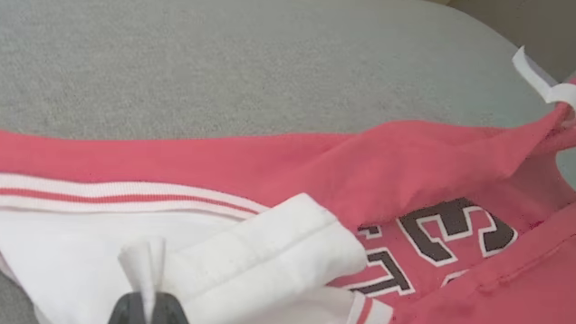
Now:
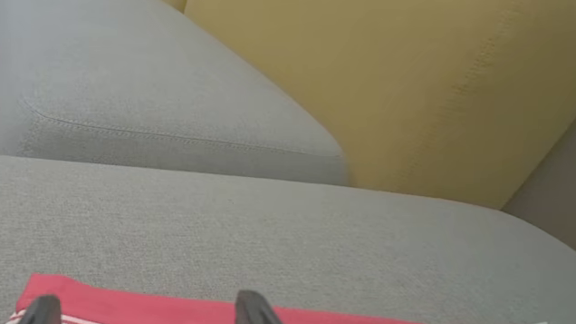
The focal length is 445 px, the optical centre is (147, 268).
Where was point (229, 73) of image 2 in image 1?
out of view
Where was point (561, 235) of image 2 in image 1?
[502, 31]
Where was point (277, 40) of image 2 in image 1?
out of view
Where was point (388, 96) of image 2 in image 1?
out of view
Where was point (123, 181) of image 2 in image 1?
out of view
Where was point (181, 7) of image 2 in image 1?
out of view
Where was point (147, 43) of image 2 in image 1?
out of view
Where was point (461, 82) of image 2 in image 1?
out of view
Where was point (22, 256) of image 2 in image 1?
out of view
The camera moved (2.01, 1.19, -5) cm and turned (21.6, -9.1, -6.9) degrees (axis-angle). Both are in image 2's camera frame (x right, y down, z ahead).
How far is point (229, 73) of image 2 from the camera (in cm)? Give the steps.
Match in image 1: out of view, so can't triangulate
Estimated depth ≈ 81.2 cm
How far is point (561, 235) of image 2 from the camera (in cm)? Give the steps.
Match in image 1: (502, 31)
Lens distortion: too large to triangulate
Estimated depth ≈ 75.9 cm
